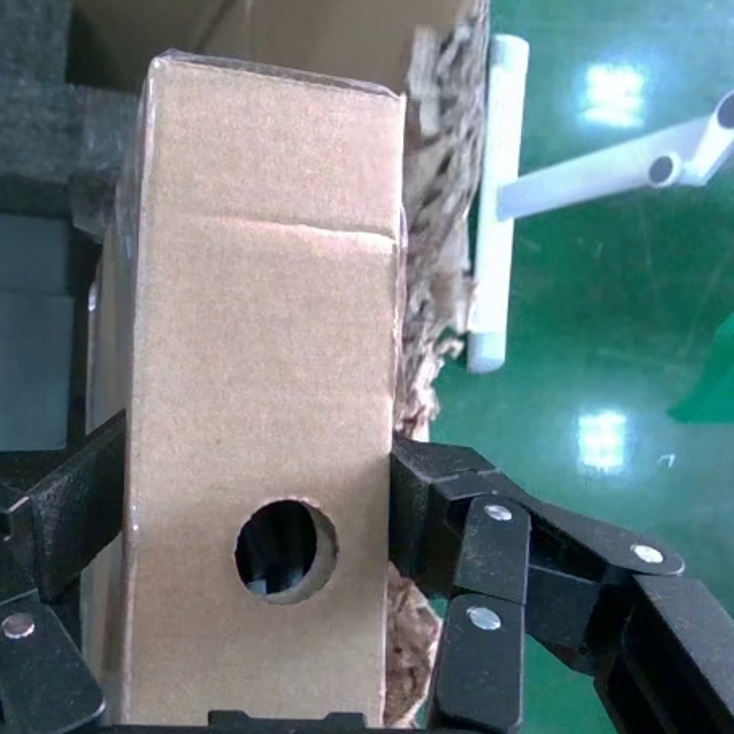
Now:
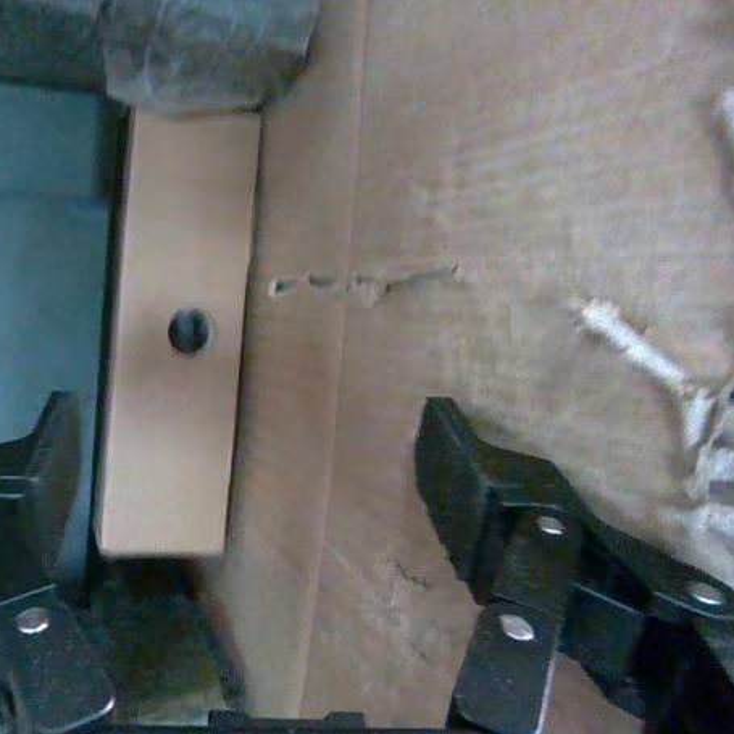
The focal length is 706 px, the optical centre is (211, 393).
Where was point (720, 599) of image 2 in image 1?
on the gripper
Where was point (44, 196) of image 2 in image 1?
[25, 290]
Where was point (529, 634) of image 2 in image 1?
on the gripper
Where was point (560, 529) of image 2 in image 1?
on the gripper
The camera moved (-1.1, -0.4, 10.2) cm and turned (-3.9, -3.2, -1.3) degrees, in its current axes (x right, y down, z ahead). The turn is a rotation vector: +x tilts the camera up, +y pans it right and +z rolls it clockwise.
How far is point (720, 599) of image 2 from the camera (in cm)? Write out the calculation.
In image 1: it moves with the camera, so can't triangulate
Estimated depth ≈ 9.1 cm
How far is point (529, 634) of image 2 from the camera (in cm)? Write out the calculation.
In image 1: it moves with the camera, so can't triangulate
Estimated depth ≈ 8.3 cm
